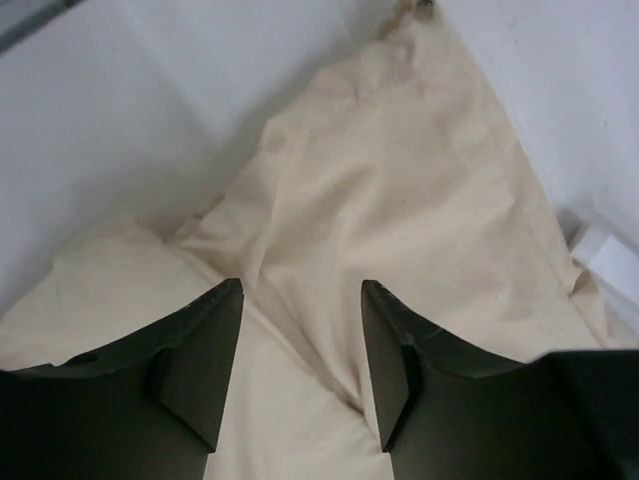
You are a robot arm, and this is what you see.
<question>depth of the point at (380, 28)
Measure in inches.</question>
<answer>8.7 inches.</answer>
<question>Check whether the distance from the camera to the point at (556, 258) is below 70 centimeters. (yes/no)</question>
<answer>Yes.</answer>
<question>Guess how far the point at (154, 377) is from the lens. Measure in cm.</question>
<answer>7.1 centimeters.</answer>
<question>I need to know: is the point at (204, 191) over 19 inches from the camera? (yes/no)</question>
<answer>No.</answer>
